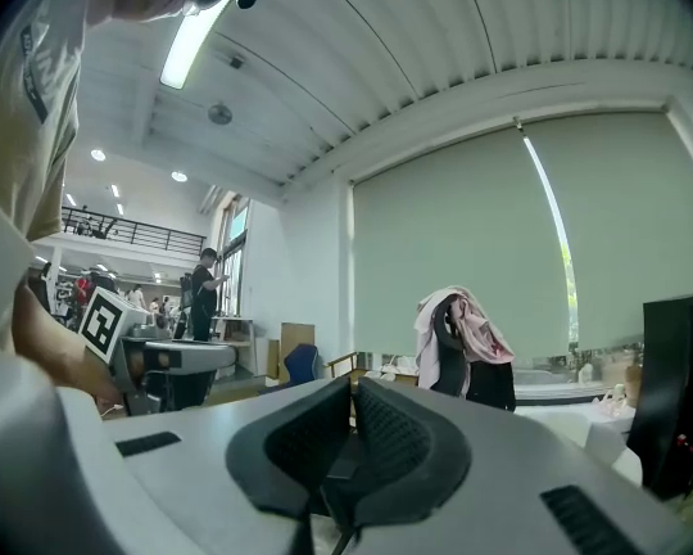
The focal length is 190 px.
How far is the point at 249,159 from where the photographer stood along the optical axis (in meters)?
2.140

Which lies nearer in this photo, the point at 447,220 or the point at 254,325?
the point at 447,220

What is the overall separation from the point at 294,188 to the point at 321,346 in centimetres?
209.0

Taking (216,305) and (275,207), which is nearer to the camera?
(216,305)

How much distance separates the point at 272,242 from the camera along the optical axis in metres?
2.807

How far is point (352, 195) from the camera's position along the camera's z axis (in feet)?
7.025

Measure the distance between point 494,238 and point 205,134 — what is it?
2.986 meters

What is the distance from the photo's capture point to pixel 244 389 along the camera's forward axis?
78.78 inches

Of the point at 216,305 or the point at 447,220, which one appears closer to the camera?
the point at 447,220

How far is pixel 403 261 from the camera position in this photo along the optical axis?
1.656 meters

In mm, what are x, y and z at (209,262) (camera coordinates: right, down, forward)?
(-1816, -200, 2295)

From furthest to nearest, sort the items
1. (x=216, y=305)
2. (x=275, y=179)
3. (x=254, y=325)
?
(x=254, y=325), (x=275, y=179), (x=216, y=305)

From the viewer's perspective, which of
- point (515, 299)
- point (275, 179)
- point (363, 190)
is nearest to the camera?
point (515, 299)

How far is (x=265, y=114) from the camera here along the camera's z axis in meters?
1.526

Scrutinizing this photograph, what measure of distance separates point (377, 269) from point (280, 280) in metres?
1.373

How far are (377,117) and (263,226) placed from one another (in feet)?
7.846

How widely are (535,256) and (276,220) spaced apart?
10.084ft

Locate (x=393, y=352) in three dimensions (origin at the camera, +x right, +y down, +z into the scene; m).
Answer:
(0.408, 0.660, 1.608)

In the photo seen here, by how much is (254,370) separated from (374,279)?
1949 millimetres

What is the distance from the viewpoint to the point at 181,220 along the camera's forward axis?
559.4 cm

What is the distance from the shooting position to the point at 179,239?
5648 mm

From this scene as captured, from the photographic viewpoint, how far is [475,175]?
130.5cm

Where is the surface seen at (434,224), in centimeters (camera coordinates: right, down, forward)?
(73.4, -45.0, 151.0)
